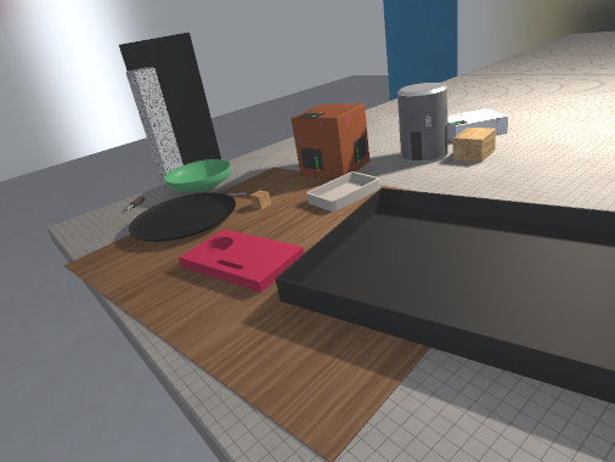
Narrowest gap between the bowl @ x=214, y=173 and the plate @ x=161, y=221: 1.0 cm
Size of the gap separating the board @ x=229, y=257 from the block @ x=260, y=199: 8.5 cm
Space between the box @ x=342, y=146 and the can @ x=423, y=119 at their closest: 5.1 cm
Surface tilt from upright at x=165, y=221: 90°
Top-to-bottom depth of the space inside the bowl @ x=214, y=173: 2.7 cm
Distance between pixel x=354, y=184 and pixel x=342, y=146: 6.0 cm
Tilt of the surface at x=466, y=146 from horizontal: 90°
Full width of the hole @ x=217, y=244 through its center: 3.7 cm
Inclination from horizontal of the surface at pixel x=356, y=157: 90°
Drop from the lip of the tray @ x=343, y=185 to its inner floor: 1.2 cm
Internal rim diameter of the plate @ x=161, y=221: 14.8 cm
